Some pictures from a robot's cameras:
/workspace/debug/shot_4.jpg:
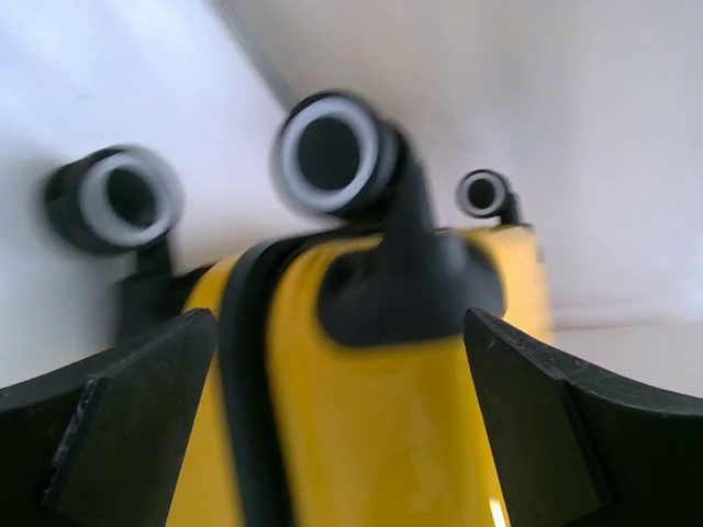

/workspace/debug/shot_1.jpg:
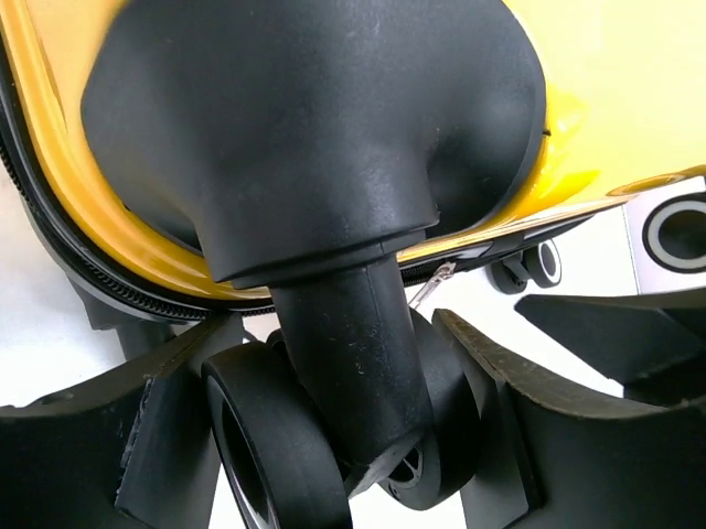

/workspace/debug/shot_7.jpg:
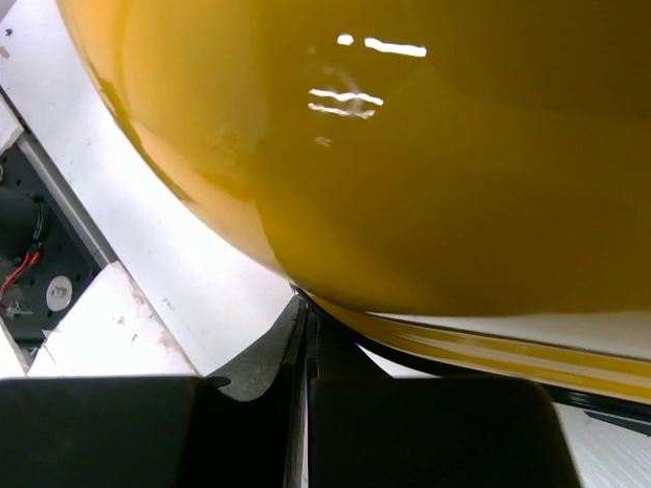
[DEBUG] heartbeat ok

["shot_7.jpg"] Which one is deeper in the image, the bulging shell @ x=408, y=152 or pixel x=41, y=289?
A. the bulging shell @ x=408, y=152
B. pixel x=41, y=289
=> B. pixel x=41, y=289
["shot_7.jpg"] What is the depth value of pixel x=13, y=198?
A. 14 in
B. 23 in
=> A. 14 in
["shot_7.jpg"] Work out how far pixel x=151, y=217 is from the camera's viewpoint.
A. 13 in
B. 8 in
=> A. 13 in
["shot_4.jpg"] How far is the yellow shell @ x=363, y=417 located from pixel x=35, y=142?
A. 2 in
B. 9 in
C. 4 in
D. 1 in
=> B. 9 in
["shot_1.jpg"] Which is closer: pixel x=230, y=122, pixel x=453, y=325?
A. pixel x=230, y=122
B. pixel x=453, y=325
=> A. pixel x=230, y=122
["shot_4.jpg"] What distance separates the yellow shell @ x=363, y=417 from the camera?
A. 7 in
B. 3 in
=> A. 7 in
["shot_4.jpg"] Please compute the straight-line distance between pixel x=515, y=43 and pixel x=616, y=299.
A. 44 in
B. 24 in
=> B. 24 in
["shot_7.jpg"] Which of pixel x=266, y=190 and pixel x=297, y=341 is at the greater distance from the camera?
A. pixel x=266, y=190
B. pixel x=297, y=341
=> B. pixel x=297, y=341
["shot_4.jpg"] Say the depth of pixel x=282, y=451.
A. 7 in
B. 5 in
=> A. 7 in
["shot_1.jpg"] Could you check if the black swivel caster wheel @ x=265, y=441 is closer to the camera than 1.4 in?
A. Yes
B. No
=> B. No
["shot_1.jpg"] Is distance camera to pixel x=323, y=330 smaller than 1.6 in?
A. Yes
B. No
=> B. No
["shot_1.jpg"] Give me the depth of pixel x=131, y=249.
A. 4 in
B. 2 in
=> A. 4 in
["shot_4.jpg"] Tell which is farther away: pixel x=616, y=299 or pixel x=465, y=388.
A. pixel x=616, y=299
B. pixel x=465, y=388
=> A. pixel x=616, y=299
